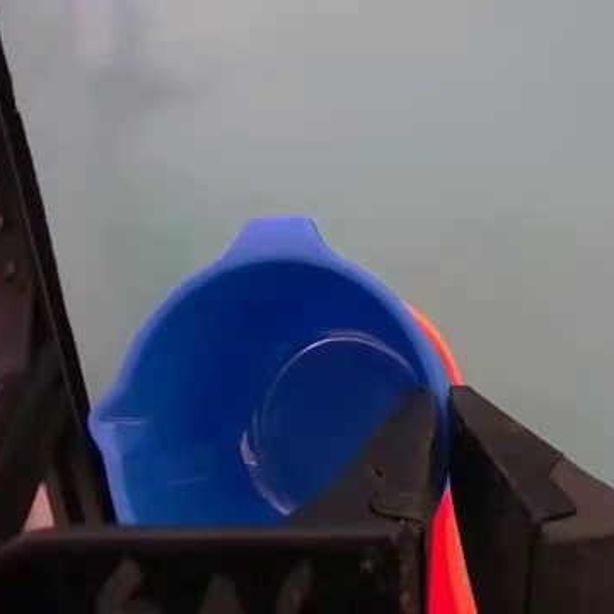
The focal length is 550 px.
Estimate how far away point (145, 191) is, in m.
0.248
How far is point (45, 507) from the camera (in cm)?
23.0
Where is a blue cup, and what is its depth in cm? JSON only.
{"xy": [280, 352], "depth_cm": 14.1}
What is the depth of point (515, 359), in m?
0.236
